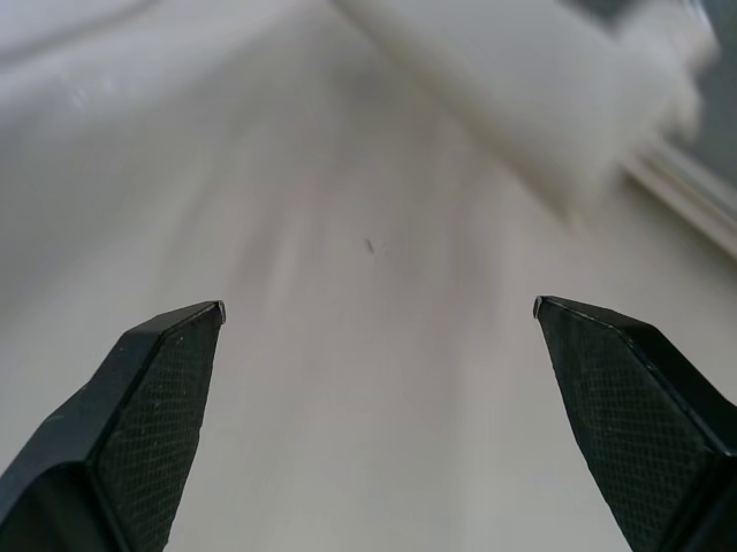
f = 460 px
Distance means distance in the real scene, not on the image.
From pixel [670, 215] to pixel [299, 281] it is 18cm.
The additional distance from the camera to pixel [670, 215], beyond pixel [119, 431], is 16cm.
The distance from the camera to pixel [683, 457] is 6cm.
The camera sees pixel [138, 420] at a depth of 6cm.
The distance between the lens and pixel [299, 281] is 20cm.
Pixel [589, 323] is at a depth of 8cm.
